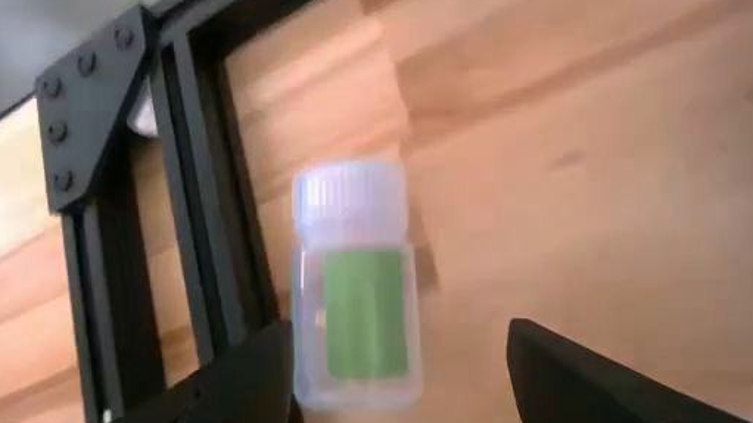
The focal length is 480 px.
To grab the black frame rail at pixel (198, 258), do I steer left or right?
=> Left.
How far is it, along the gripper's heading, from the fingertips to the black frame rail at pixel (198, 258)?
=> ~4.7cm.
